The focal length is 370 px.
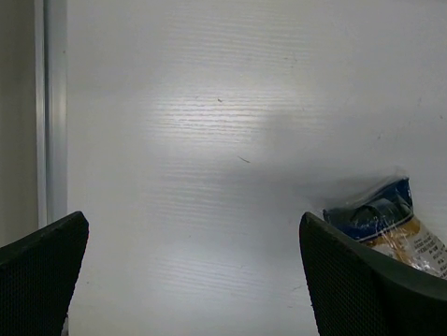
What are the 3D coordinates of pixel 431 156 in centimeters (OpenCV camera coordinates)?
(17.4, -0.9, 31.5)

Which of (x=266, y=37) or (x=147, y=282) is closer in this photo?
(x=266, y=37)

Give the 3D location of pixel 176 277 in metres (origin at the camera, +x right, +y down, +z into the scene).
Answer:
(-0.047, 0.108, 0.358)

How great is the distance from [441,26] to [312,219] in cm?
26.0

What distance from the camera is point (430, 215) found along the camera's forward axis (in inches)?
12.59

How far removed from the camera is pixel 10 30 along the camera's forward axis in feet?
1.18

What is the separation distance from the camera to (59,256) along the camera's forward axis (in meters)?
0.12

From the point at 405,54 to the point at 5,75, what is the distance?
0.38m

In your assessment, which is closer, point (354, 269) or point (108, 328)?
point (354, 269)

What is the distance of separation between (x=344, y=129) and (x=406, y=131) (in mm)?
50

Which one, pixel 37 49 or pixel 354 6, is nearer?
pixel 354 6

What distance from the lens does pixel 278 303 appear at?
0.35 metres

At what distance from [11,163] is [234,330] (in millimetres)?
285

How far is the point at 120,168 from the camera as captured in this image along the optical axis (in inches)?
13.99

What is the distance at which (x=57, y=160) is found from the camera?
1.201ft

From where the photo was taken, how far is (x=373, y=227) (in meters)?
0.29

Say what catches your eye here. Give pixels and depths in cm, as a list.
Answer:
- pack (379, 215): 29.4 cm

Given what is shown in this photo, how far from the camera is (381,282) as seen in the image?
79 millimetres
